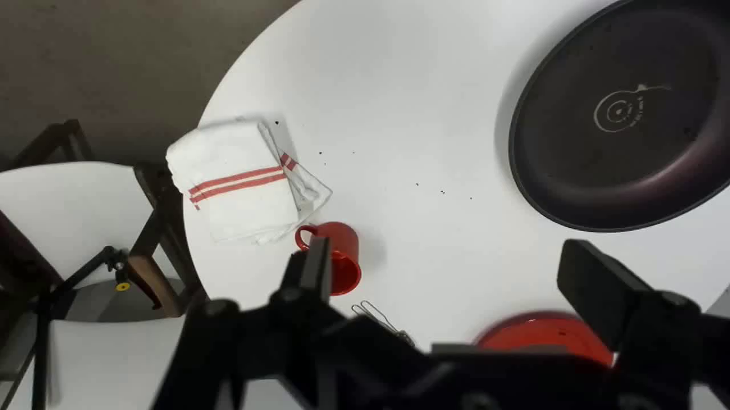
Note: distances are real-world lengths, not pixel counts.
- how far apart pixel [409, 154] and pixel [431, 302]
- My estimate is 11.9 inches.
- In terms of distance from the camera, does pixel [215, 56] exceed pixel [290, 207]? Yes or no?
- yes
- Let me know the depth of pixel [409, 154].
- About 23.5 inches.
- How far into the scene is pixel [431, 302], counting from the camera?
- Pixel [431, 302] sits about 29.9 inches away.
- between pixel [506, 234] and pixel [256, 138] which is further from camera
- Pixel [506, 234], by depth.
